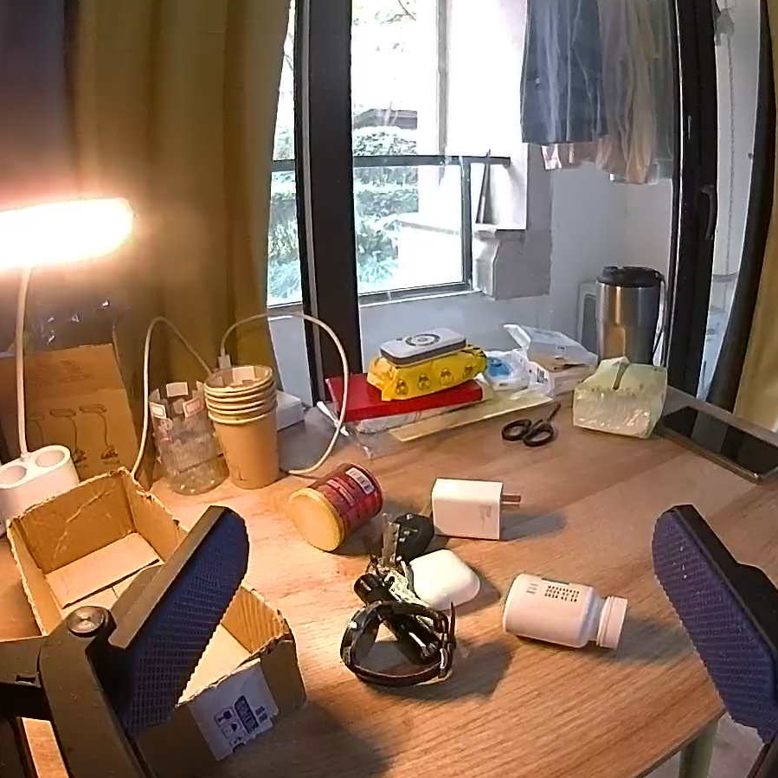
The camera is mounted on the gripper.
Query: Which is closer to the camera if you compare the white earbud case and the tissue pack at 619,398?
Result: white earbud case
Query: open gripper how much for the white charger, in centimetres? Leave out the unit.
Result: 5.9
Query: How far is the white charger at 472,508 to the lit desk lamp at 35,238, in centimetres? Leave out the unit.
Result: 39.3
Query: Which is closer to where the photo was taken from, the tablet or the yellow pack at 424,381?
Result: tablet
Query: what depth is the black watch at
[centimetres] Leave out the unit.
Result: 31.8
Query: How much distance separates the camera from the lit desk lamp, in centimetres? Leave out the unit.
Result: 28.1
